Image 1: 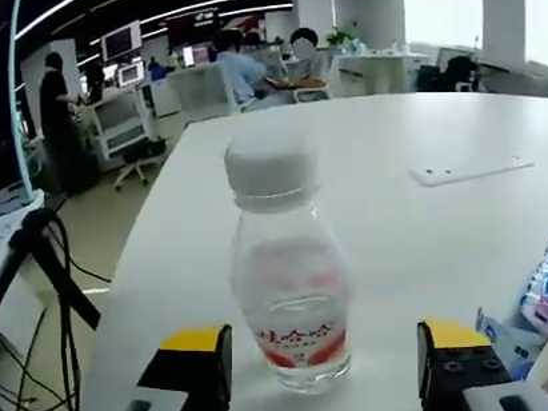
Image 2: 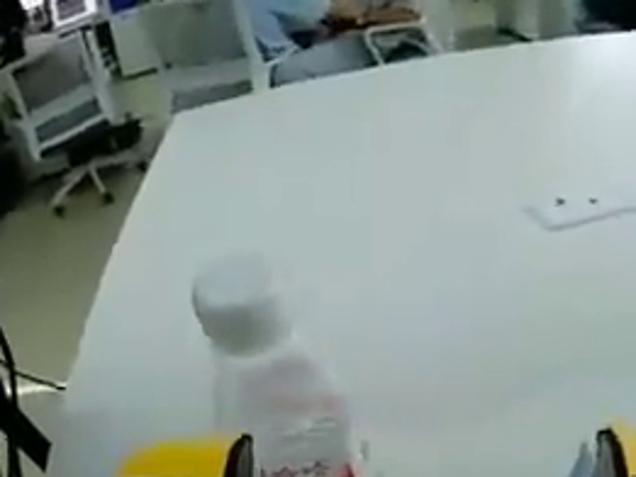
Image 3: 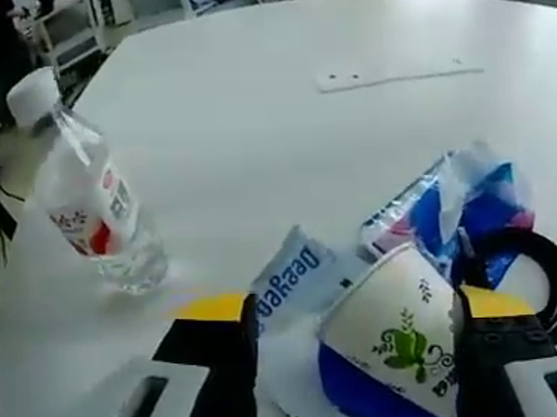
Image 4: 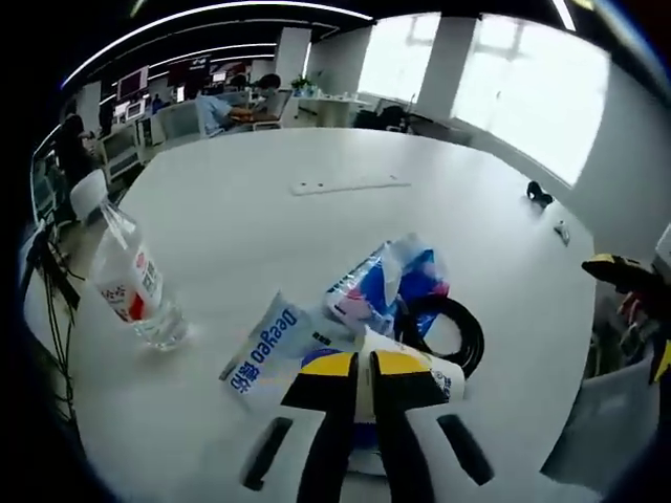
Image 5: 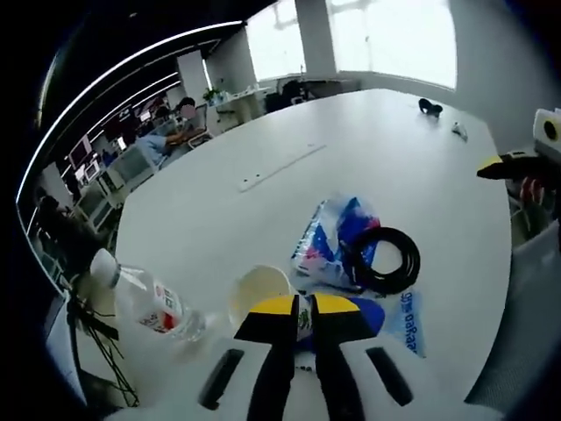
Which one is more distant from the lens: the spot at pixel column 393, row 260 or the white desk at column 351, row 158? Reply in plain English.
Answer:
The farther one is the white desk at column 351, row 158.
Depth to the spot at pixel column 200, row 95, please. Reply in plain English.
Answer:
Approximately 374.6 cm.
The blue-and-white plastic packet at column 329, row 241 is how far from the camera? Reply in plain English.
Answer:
21.2 cm, roughly.
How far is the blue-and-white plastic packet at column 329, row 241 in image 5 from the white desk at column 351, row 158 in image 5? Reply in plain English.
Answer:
That's roughly 32.0 cm.
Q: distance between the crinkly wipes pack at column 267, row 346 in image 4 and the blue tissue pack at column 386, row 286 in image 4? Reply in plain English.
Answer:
Close to 11.8 cm.
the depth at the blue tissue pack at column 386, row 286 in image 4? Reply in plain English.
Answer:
Roughly 19.0 cm.
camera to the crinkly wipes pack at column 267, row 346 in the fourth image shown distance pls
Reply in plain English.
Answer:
Looks like 17.3 cm.
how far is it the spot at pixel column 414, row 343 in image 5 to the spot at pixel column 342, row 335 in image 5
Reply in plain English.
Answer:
My estimate is 16.4 cm.
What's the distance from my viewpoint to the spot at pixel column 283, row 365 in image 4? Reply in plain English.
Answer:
About 17.4 cm from the camera.
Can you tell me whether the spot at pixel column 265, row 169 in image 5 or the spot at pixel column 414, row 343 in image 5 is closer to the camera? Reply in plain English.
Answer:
The spot at pixel column 414, row 343 in image 5 is closest.
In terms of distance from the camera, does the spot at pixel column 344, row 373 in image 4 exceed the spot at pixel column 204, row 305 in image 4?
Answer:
no
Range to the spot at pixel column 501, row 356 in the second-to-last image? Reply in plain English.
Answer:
Its depth is about 21.4 cm.
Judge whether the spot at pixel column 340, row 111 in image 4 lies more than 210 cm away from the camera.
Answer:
yes
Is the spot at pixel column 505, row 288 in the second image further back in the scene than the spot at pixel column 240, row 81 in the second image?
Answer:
no
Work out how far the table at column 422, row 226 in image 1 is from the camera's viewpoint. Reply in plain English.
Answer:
Maybe 30.1 cm.
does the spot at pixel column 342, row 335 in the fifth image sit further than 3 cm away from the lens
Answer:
yes
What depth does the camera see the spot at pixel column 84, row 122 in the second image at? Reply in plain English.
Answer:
Somewhere near 240.9 cm.
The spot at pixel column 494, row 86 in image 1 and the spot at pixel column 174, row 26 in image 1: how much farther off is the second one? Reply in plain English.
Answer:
69.2 cm behind.
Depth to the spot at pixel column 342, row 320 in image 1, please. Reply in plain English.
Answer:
Roughly 12.0 cm.
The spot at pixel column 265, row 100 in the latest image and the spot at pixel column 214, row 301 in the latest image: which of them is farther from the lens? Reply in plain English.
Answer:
The spot at pixel column 265, row 100 in the latest image, by depth.
